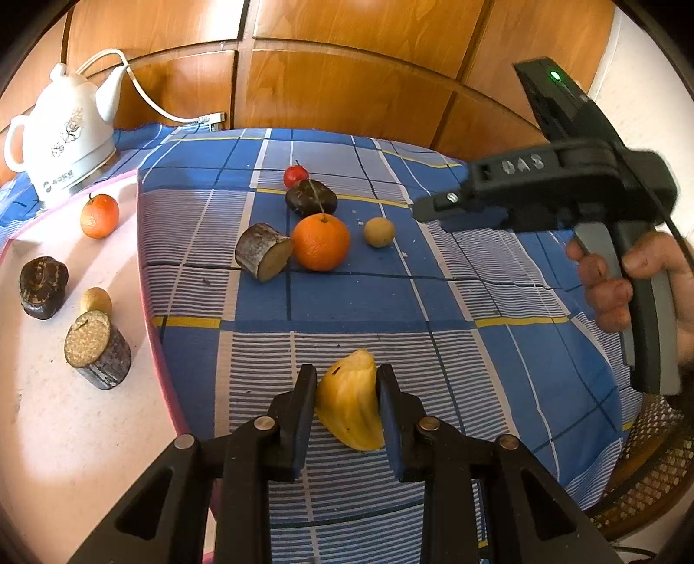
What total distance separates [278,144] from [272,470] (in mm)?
373

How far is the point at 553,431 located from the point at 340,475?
0.168 metres

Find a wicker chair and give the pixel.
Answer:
[651,473]

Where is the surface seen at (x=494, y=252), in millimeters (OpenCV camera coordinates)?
(172, -57, 269)

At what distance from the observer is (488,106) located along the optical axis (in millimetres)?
375

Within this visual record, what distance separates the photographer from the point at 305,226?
17.1 cm

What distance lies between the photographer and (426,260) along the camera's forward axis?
22.6cm

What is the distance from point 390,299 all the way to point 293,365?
0.279 ft

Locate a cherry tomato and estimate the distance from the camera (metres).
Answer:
(296, 175), 0.238 metres

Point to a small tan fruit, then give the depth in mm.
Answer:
[378, 232], 210 mm

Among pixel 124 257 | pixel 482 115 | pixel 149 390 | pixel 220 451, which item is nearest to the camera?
pixel 220 451

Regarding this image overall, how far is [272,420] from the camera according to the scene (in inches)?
3.01

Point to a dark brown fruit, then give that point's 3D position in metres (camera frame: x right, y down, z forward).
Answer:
(311, 196), at (-0.028, -0.089, 0.211)

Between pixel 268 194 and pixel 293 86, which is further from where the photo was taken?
pixel 293 86

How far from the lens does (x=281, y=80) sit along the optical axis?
0.313 m

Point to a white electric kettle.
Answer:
(65, 134)

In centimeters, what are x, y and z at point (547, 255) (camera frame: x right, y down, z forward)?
(28.9, -6.7, 29.6)

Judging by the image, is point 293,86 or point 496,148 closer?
point 293,86

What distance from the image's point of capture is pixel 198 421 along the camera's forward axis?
10.6cm

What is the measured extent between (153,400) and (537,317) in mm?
313

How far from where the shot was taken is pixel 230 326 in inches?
5.67

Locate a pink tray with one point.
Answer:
[52,434]

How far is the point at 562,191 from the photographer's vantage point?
0.087m
